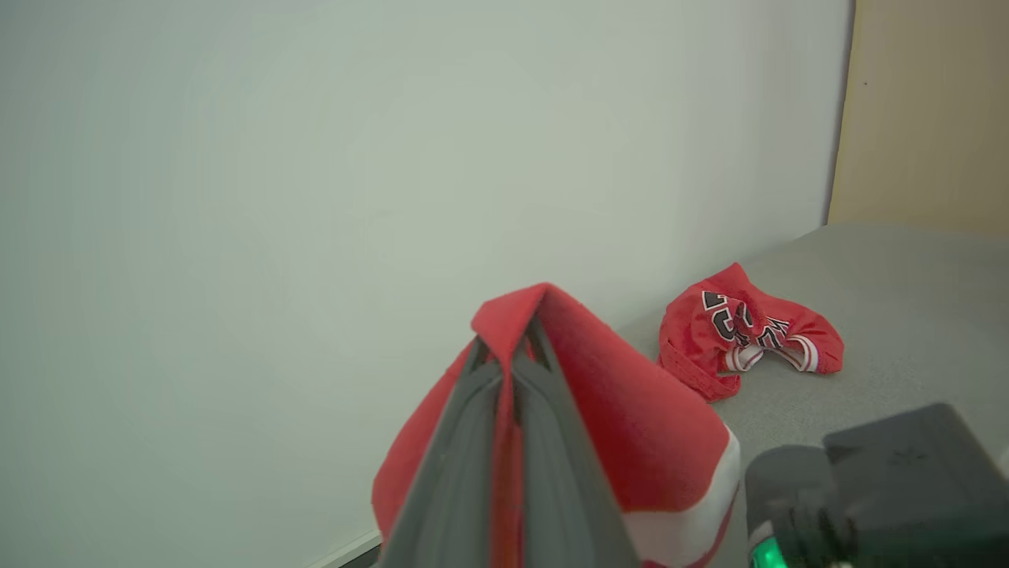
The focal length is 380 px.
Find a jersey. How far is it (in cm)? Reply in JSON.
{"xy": [745, 338], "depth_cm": 49.9}
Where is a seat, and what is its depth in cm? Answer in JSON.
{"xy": [906, 315], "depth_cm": 57.2}
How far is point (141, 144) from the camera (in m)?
0.391
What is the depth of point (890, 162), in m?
1.064
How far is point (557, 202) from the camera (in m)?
0.709
